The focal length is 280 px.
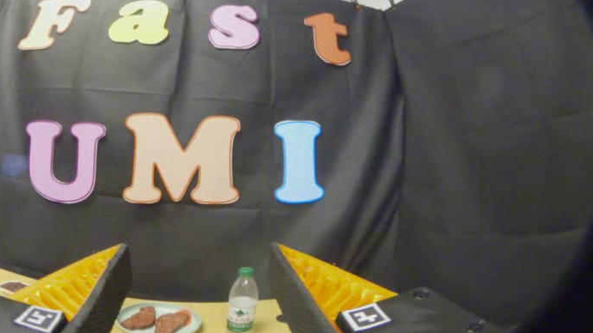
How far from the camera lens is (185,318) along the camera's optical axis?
56.1 cm

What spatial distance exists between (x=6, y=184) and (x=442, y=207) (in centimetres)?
148.6

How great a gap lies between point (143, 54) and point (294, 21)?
0.590 metres

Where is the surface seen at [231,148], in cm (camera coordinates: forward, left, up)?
(85.6, 20.0, 6.5)

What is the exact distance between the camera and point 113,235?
72.3cm

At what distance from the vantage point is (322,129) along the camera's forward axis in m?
0.967

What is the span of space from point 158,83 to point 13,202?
712 mm

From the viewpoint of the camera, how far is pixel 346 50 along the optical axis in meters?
1.037

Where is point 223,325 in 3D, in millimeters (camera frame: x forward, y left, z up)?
(599, 143, -473)

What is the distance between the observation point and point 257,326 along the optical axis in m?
0.615

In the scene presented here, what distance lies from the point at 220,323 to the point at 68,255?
56.0 centimetres

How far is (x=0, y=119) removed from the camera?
1.828 ft

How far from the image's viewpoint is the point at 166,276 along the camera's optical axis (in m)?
0.776

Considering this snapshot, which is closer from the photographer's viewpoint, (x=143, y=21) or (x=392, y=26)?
(x=143, y=21)

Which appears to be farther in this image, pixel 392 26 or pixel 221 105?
pixel 392 26

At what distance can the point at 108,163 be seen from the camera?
28.50 inches
